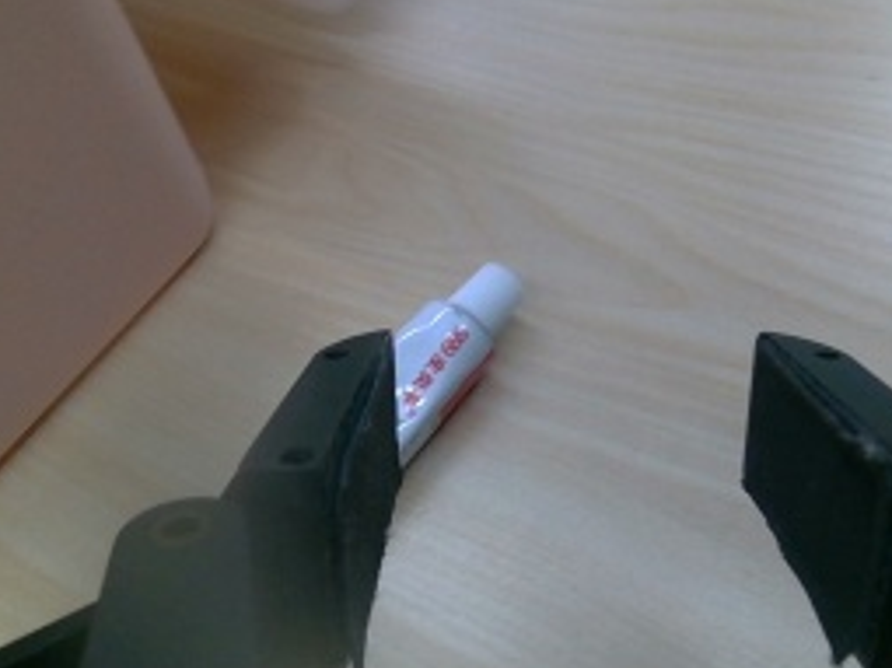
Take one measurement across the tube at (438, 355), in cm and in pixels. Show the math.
True size ≈ 2.2 cm
Edge pixels: (402, 328), (474, 383)
Apparent size = √((474 − 402)² + (383 − 328)²) = 91 px
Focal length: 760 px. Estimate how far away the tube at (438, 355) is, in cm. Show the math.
Distance = focal length × true size / apparent size = 760 × 2.2 / 91 = 18.4 cm
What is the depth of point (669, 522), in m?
0.17
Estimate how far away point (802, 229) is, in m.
0.21
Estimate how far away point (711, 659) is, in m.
0.15
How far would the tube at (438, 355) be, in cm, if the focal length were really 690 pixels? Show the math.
Distance = focal length × true size / apparent size = 690 × 2.2 / 91 = 16.7 cm
